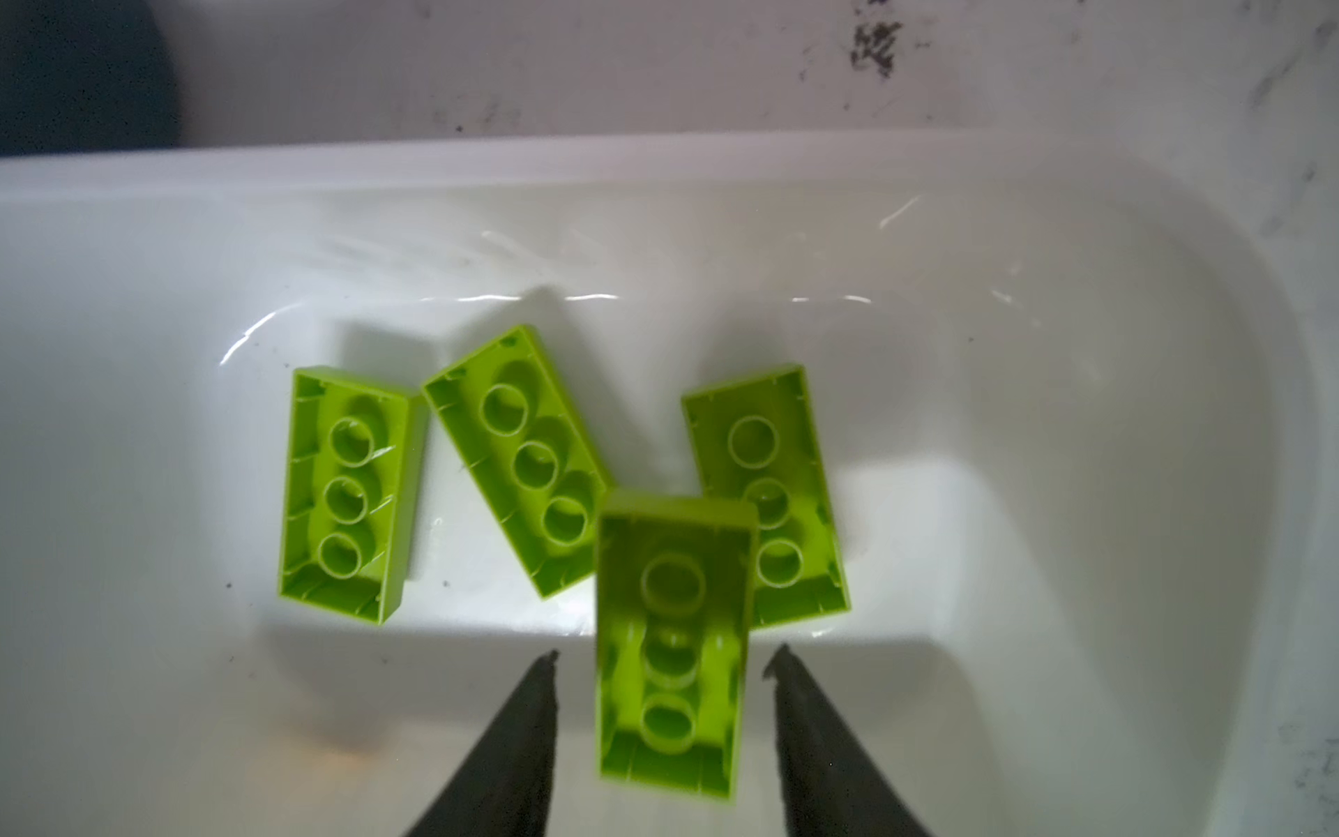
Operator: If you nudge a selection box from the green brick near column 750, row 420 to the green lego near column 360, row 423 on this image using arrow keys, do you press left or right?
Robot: left
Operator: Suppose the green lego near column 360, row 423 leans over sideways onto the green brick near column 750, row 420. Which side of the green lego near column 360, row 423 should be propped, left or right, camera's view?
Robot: right
